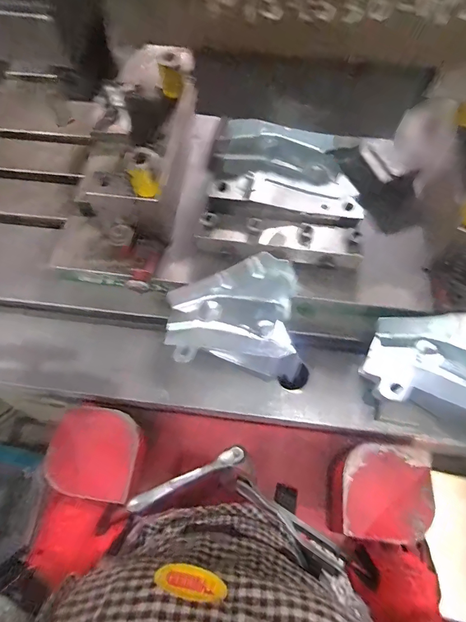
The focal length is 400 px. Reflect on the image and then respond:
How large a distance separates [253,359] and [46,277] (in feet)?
1.274

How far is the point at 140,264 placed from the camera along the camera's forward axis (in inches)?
24.88

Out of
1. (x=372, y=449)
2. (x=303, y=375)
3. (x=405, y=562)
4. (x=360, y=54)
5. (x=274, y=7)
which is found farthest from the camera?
(x=303, y=375)

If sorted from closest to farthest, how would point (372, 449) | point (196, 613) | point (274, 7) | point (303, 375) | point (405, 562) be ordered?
point (196, 613) < point (274, 7) < point (405, 562) < point (372, 449) < point (303, 375)

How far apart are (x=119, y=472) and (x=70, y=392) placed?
15.4cm

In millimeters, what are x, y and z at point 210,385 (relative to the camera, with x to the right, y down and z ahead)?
(-36, 119, 628)

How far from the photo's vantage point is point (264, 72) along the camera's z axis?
0.400m

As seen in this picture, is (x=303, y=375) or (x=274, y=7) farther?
(x=303, y=375)

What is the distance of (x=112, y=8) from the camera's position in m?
0.347

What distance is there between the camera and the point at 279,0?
30.4cm

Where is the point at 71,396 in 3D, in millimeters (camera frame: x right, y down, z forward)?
(-248, 131, 609)

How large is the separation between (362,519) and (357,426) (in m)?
0.123

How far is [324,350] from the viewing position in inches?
24.24

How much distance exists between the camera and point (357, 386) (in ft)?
1.971

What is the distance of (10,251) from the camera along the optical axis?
655 millimetres

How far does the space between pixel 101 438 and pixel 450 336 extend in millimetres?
500

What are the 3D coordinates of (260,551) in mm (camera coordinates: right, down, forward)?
(26, 234, 385)

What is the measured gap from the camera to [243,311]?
0.663 metres

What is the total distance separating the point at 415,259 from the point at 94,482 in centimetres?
59.5

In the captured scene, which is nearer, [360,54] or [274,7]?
[274,7]

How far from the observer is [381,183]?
65.3cm

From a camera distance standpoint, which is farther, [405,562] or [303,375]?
[303,375]

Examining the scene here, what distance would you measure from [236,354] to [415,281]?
323 millimetres
